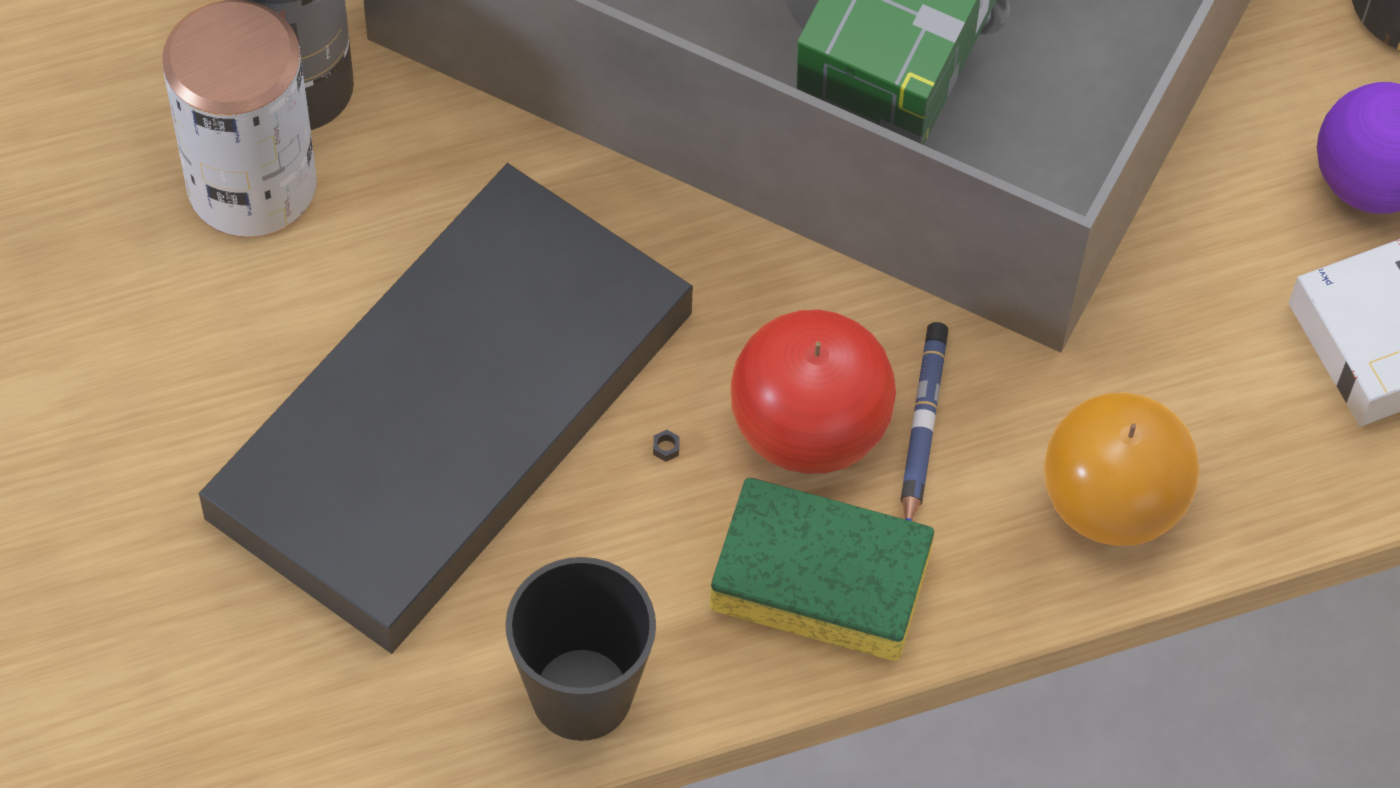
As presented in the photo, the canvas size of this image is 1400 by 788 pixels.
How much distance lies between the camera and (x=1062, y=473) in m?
1.677

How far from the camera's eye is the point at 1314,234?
5.916ft

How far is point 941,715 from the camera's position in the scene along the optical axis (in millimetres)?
2393

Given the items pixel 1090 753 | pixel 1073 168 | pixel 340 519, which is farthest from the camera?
pixel 1090 753

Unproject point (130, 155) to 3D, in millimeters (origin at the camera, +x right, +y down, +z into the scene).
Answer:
(-292, -122, 1809)

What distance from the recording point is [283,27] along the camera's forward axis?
1.702 m

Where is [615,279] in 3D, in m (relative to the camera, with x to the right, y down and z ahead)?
(-0.042, -0.057, 1.746)

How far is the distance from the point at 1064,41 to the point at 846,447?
296 millimetres

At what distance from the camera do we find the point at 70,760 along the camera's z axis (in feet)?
5.408

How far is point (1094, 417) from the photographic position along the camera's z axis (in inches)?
66.00

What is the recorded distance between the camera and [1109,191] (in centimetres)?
167.1

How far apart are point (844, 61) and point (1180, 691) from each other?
2.771 ft

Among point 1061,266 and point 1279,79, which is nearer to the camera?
point 1061,266

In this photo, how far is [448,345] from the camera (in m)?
1.726

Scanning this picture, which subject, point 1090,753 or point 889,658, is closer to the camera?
point 889,658

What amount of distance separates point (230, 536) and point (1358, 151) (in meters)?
0.591

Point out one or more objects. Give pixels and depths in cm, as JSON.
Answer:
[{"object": "cup", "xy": [581, 644], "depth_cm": 167.3}, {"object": "box", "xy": [447, 406], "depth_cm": 171.0}]

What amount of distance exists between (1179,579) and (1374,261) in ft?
0.645
